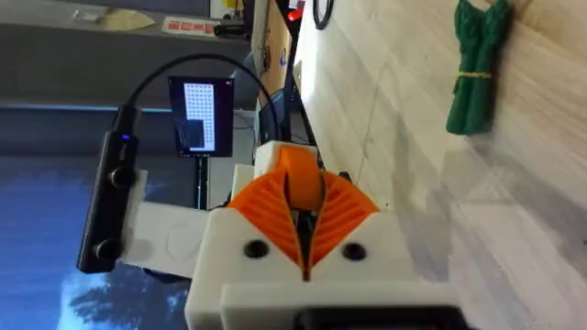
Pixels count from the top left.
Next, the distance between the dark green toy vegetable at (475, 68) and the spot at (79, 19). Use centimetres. ~366 cm
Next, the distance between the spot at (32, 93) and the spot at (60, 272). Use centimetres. ~146 cm
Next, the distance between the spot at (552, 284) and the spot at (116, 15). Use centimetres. ~389 cm
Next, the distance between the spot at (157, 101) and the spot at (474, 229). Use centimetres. ~292 cm
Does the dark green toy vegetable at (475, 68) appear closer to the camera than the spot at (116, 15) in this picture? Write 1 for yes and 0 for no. 1
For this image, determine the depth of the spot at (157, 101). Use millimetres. ~2819 mm
